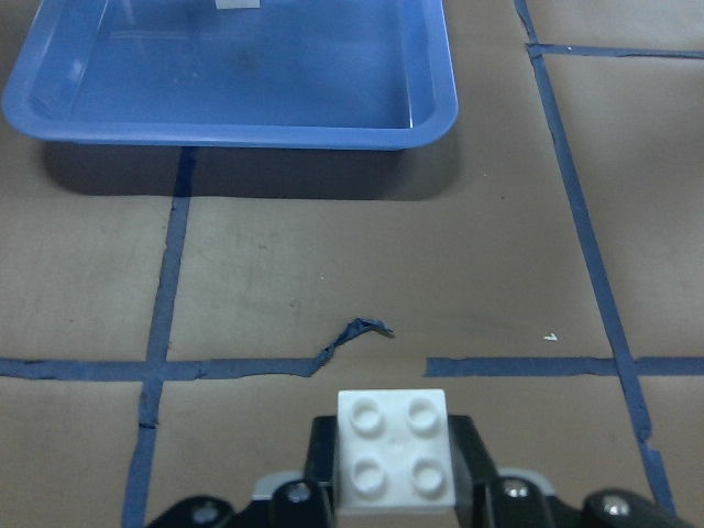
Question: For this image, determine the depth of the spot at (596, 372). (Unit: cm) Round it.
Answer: 26 centimetres.

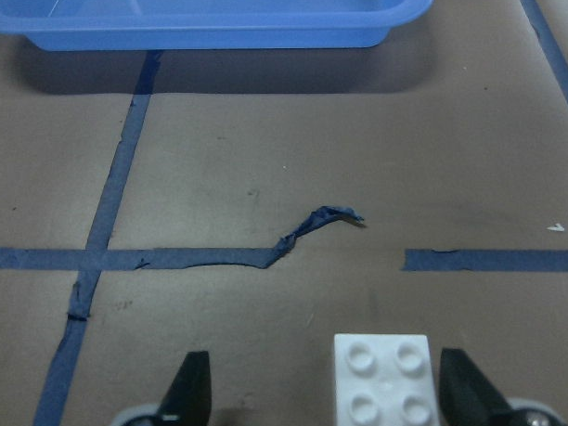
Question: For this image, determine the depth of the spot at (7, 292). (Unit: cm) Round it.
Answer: 19 centimetres.

